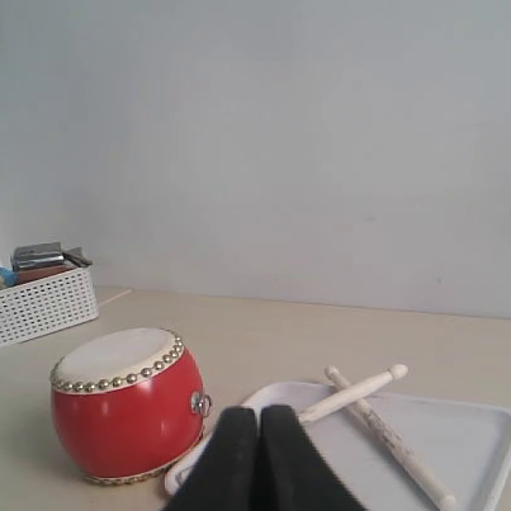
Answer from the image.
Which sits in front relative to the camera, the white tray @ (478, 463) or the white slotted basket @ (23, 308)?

It's the white tray.

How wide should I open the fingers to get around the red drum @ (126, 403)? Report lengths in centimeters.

My estimate is 13.4 cm.

